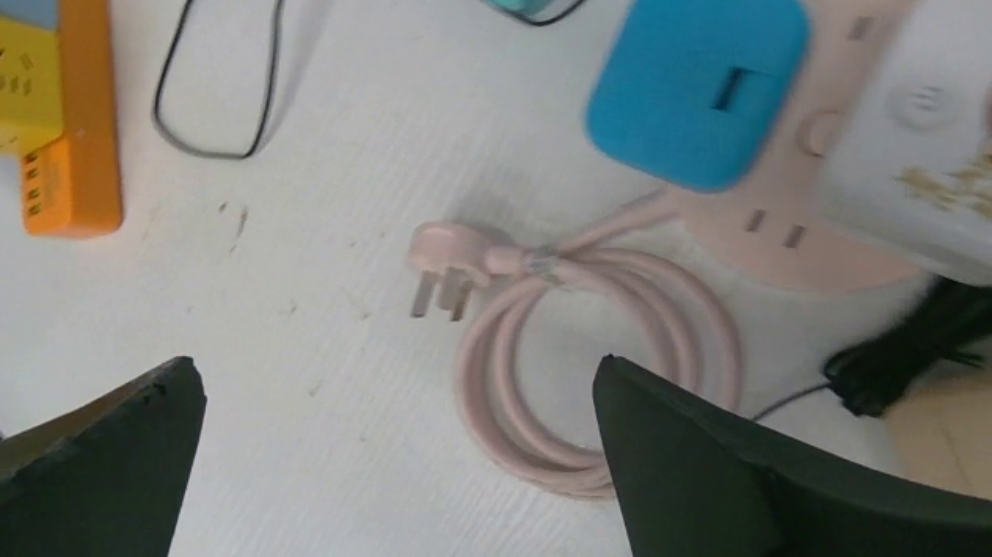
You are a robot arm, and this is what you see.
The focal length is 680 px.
Moving the white charger toward the blue square plug: is that a move to the left or to the right in this view?
=> Left.
Will the fingertips stop short of the blue square plug if the gripper is pushed forward 20 cm? True or false?
=> False.
